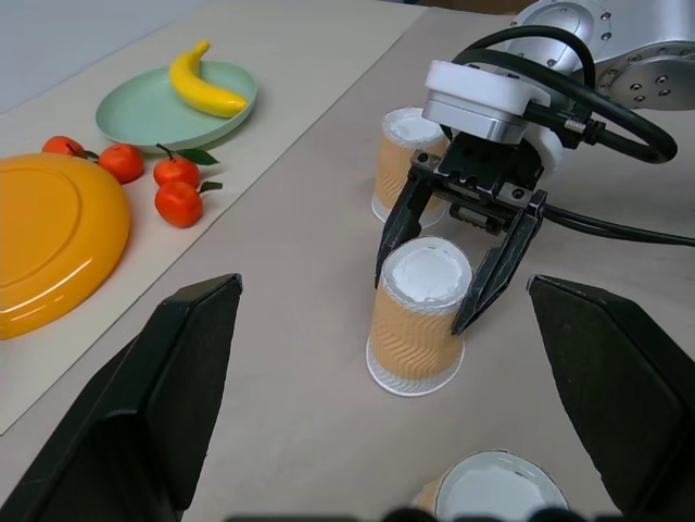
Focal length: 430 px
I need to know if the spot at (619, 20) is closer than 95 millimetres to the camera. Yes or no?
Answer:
no
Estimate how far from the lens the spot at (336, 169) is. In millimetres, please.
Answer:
440 millimetres
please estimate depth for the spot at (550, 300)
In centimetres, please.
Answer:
9.2 centimetres
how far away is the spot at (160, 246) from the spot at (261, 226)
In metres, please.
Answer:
0.091 metres
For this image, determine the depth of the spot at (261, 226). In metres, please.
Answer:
0.391 metres
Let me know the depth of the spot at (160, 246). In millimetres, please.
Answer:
382 millimetres
